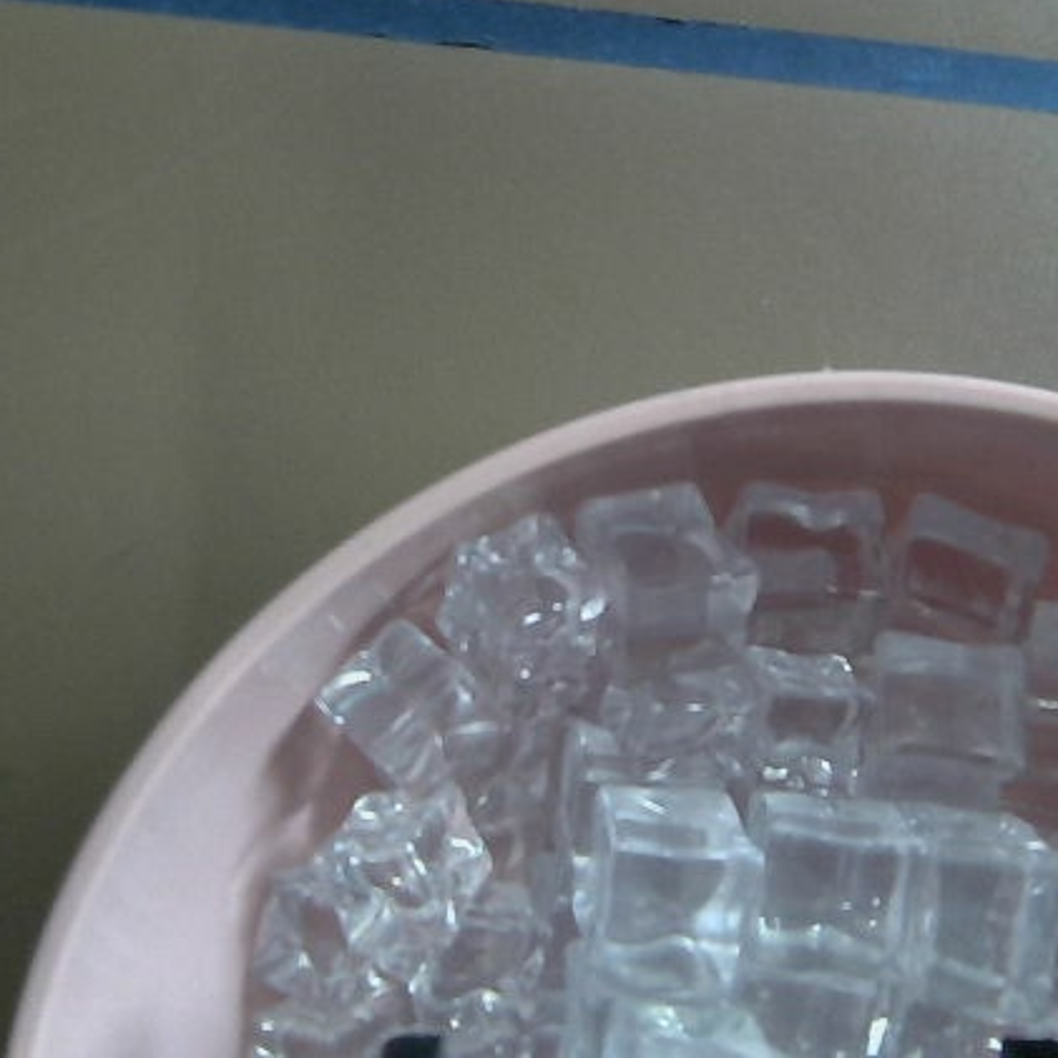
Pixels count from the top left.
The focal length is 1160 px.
**Determine the physical width of the ice at 963,569. Roughly is fine.**
0.02 meters

**What is the distance between the camera and the ice at 963,569? Roughly is fine.**
0.19 meters

